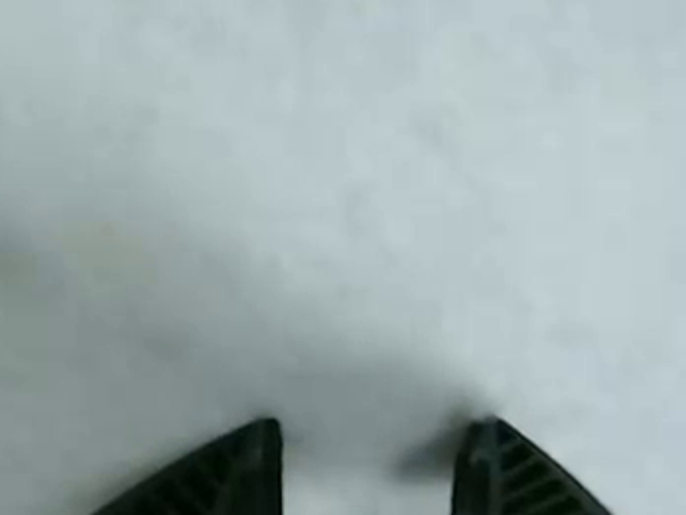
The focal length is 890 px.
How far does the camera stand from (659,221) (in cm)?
14.9

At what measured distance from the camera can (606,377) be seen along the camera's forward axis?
0.16 metres

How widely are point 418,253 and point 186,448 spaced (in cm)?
5.2

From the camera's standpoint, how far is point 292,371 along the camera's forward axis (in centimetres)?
14.9

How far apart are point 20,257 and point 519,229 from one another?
0.08m

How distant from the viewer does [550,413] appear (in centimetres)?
15.8

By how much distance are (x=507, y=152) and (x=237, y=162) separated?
0.04m

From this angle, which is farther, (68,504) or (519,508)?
(68,504)

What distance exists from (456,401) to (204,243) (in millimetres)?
52

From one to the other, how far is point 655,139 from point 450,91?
34 millimetres

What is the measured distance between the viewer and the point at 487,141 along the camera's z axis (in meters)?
0.14

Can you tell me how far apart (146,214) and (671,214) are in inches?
3.35

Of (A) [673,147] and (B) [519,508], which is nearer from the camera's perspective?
(B) [519,508]

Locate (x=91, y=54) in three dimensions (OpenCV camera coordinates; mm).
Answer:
(-37, -30, 131)

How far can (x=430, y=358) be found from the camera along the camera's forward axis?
15.2cm

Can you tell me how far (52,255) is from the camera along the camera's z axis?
0.14 meters

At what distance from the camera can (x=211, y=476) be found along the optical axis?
12.4cm

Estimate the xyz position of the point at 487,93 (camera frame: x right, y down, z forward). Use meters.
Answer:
(0.022, -0.025, 0.140)

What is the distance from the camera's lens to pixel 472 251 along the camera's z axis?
0.15m

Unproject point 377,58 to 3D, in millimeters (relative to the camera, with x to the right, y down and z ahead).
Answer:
(5, -30, 136)

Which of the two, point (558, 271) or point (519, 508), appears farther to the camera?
point (558, 271)
